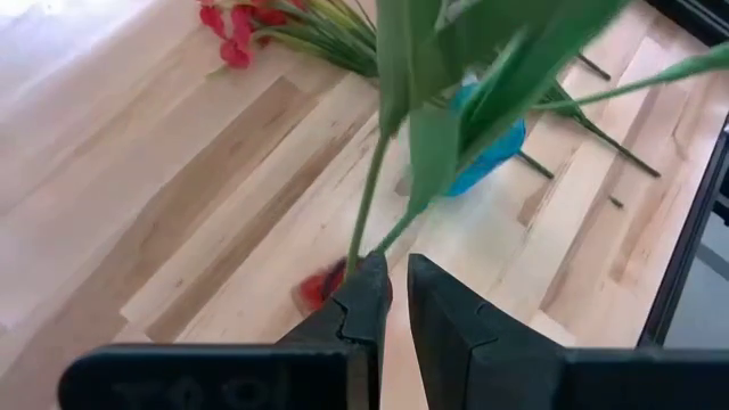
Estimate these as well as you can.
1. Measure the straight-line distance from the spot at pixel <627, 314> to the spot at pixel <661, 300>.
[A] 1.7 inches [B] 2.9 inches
[A] 1.7 inches
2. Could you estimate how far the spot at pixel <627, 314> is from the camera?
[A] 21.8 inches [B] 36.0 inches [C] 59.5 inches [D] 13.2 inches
[D] 13.2 inches
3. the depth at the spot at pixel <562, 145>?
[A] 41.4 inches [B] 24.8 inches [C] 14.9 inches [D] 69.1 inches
[C] 14.9 inches
